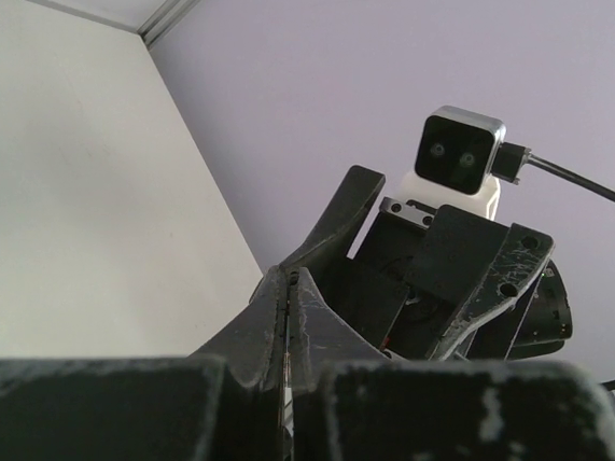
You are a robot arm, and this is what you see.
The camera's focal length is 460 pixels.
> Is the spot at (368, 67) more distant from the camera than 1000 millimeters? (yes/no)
No
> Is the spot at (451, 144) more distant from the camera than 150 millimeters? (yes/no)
Yes
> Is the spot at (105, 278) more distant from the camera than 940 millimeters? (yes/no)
No
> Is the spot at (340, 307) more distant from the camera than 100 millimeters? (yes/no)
Yes
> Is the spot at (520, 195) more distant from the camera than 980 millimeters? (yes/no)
No
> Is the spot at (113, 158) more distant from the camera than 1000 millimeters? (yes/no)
No
